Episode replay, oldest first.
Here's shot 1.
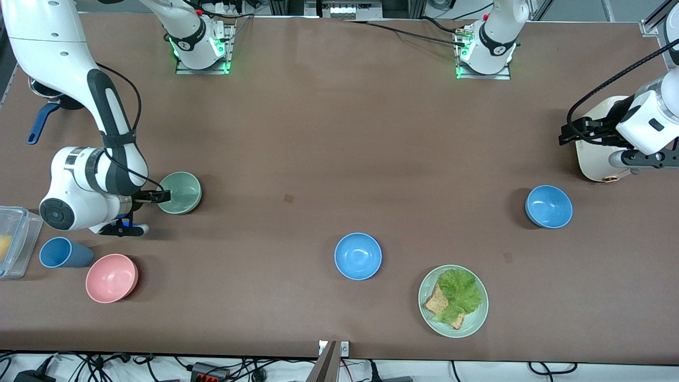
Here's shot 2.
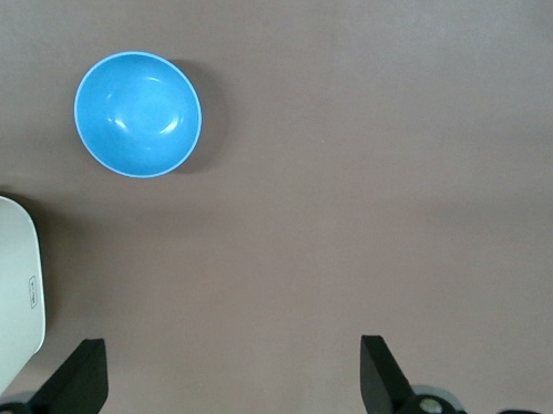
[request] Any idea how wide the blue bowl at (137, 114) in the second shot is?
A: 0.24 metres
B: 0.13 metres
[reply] B
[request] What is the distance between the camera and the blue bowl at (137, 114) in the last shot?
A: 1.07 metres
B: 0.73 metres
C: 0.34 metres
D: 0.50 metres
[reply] D
